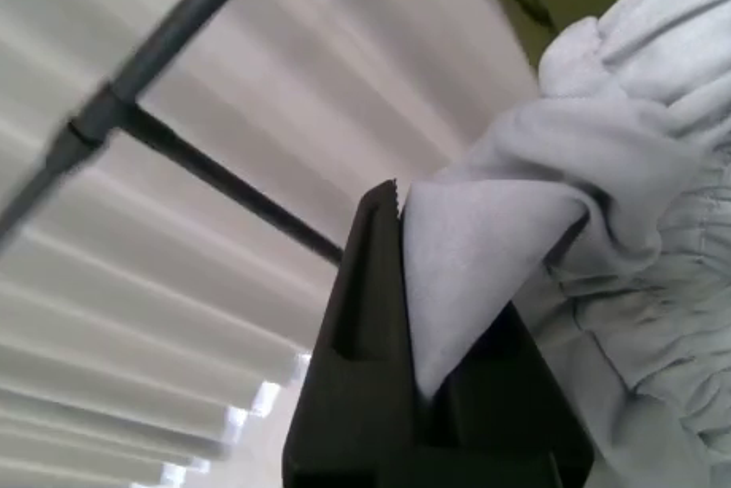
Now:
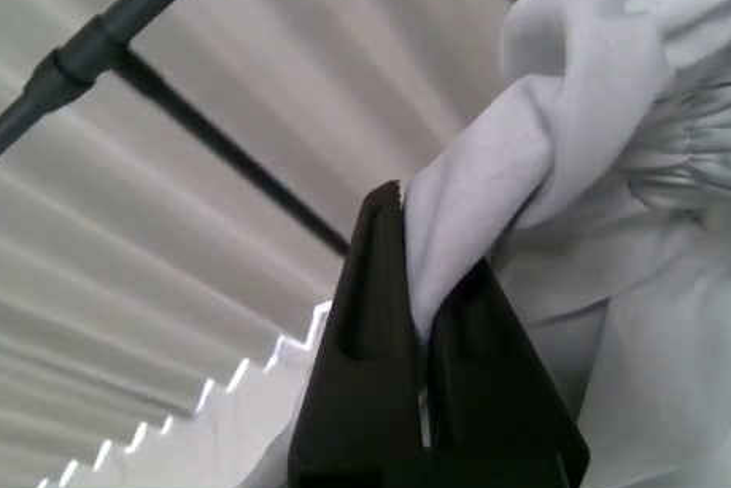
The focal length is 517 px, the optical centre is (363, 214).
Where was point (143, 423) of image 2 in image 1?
[168, 463]
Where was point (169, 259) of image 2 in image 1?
[184, 294]
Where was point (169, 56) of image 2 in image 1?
[167, 98]
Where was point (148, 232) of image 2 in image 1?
[161, 270]
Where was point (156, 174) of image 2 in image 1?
[164, 212]
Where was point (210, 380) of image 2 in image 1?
[231, 407]
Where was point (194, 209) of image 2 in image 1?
[204, 242]
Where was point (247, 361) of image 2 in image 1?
[267, 383]
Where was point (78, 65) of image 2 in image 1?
[92, 130]
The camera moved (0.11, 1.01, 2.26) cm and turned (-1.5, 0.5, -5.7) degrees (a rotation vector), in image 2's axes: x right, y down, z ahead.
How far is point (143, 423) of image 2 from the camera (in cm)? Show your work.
Match in image 1: (168, 463)
Lens distortion: small
With the camera's turn undone = (168, 463) rotated by (1.5, -0.5, 5.7) degrees = (142, 427)
Shift in y = 427 - 423 = 4 px, too small to triangulate
Depth by eye ≈ 180.8 cm
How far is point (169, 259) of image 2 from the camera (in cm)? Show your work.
Match in image 1: (184, 294)
Lens distortion: small
With the camera's turn undone = (184, 294) rotated by (1.5, -0.5, 5.7) degrees = (173, 262)
Shift in x = 173 - 169 = 4 px, too small to triangulate
Depth by eye ≈ 134.7 cm
